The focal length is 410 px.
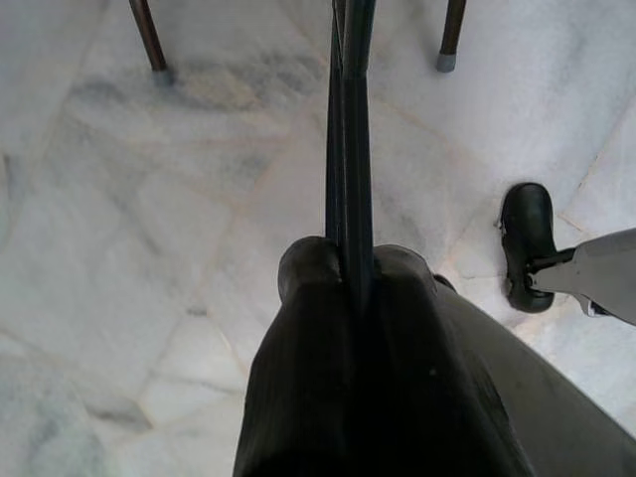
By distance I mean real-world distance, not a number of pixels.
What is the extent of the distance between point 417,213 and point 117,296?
50.1 cm

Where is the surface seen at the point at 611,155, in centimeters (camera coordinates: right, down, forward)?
(41.3, -12.4, 57.3)

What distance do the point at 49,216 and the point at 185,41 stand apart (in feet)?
1.163

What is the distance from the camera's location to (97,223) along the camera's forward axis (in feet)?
2.101

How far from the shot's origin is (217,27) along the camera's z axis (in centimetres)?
57.7

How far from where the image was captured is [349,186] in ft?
0.266

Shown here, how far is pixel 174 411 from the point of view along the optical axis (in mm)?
687

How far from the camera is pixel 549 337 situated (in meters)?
0.620

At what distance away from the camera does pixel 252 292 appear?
639 mm

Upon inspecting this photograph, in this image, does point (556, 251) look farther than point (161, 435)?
No

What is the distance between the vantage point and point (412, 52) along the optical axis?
1.848 ft

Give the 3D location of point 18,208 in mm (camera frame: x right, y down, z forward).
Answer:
(-494, -55, 647)

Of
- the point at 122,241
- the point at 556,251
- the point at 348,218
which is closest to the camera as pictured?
the point at 348,218

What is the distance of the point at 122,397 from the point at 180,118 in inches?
18.90

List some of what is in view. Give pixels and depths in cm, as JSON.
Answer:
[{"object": "pale floor tiles", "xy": [129, 249], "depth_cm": 64.4}]

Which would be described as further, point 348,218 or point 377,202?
point 377,202

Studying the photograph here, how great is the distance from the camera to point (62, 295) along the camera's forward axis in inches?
26.26

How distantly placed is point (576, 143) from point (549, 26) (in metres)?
0.166
